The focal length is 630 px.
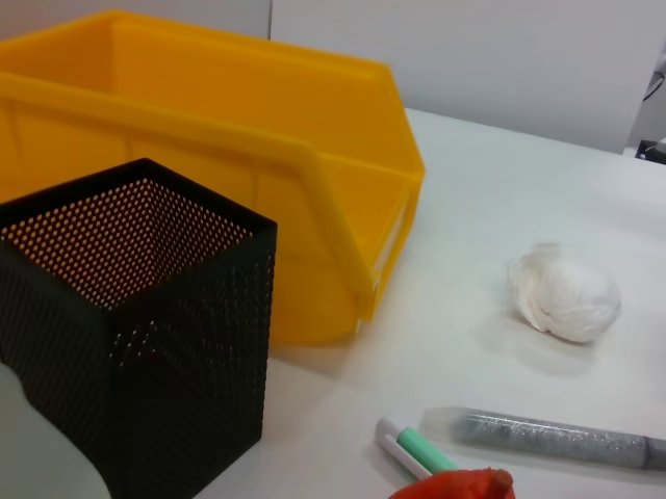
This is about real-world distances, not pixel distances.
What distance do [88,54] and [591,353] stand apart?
34.1 cm

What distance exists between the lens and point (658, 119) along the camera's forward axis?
7.687ft

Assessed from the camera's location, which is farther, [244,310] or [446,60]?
[446,60]

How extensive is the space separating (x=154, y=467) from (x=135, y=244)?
9.2 cm

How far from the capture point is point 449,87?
69.2cm

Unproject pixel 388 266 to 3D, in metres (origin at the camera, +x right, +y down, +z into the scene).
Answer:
(0.035, 0.008, 0.352)

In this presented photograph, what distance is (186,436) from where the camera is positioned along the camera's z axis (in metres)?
0.23

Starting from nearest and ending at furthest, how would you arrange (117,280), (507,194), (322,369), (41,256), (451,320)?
1. (41,256)
2. (117,280)
3. (322,369)
4. (451,320)
5. (507,194)

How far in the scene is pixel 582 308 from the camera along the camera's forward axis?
34.2 cm

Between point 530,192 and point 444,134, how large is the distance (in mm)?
129

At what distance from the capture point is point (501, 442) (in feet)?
0.94

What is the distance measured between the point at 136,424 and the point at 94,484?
0.83 inches

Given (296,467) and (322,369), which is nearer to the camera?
(296,467)

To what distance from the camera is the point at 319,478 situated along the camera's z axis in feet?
0.88

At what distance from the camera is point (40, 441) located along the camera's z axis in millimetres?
200

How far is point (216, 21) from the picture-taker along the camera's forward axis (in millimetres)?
631

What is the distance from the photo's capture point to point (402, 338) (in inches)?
13.86

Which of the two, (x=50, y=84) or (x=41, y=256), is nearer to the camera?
(x=41, y=256)

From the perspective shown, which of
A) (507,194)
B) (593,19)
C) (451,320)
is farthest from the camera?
(593,19)

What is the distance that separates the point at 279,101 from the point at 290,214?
0.438ft

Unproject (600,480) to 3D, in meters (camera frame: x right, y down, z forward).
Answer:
(0.121, 0.101, 0.282)

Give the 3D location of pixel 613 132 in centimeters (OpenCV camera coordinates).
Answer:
(30.3, -12.6, 67.4)

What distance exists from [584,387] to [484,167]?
0.28 metres
